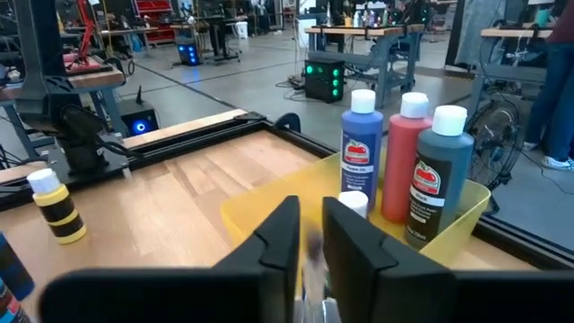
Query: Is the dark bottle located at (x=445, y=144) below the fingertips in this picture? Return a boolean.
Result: False.
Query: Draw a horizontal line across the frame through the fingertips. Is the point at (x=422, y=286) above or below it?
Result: Below.
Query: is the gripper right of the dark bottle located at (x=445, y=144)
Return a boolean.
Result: False
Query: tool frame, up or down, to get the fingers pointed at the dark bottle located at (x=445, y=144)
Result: Down.
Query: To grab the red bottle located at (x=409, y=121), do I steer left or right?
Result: Right.
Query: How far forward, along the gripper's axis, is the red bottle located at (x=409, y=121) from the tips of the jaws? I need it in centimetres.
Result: ~22.1 cm.
